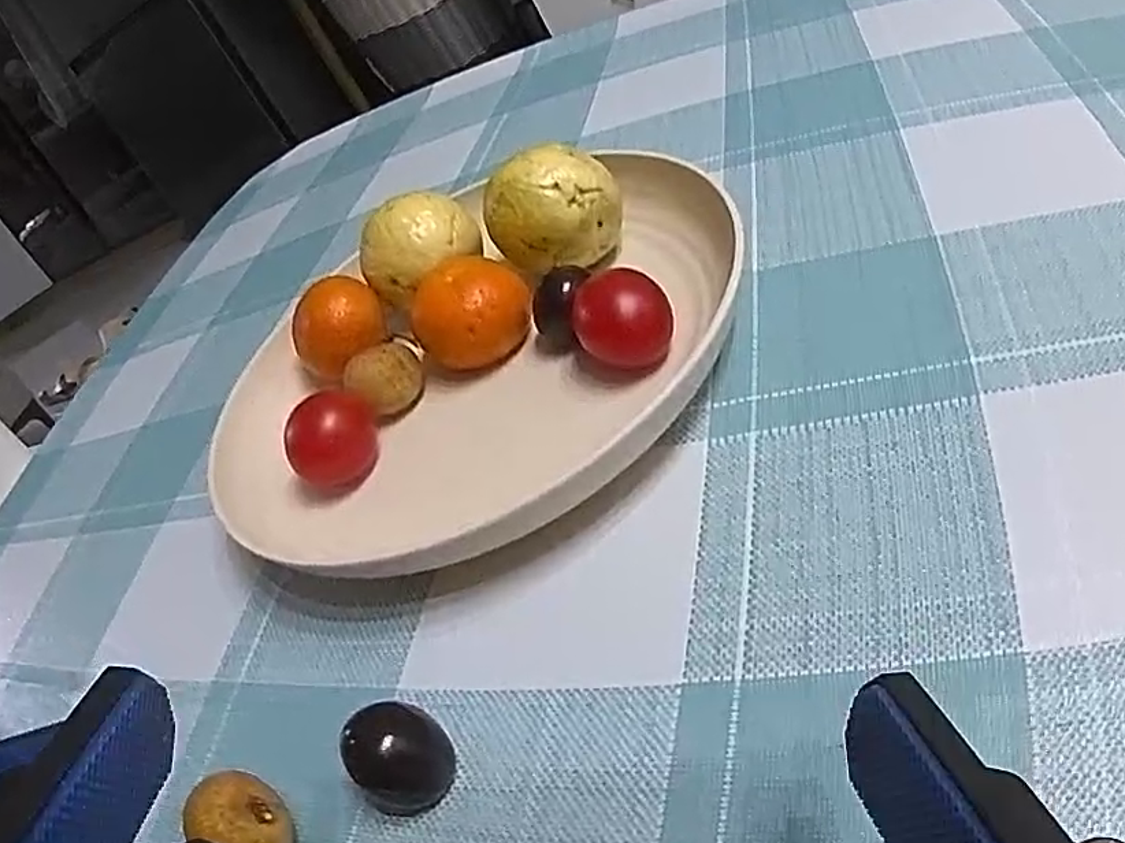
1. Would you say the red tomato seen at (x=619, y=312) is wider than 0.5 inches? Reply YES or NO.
YES
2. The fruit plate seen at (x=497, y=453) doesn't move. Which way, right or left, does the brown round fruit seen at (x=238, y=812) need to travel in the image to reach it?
right
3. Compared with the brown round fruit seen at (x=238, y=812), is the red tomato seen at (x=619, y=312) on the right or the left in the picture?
right
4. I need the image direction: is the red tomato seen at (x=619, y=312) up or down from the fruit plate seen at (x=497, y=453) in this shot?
up
